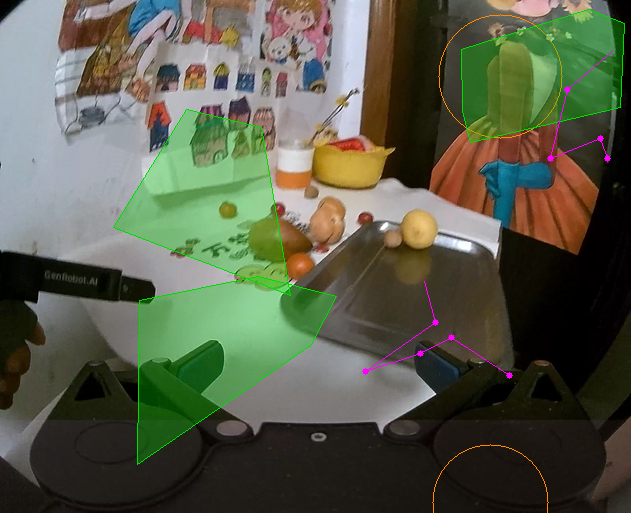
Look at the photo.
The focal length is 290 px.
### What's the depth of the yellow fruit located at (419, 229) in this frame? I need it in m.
0.378 m

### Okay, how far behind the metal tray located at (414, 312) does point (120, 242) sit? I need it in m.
0.085 m

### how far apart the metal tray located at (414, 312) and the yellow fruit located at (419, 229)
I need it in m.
0.146 m

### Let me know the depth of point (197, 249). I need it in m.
0.363 m

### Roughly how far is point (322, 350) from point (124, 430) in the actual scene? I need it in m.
0.192 m

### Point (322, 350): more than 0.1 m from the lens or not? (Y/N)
Y

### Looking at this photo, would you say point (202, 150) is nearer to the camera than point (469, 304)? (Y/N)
N

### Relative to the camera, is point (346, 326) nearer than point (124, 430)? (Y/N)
N

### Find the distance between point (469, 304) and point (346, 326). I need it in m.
0.143 m

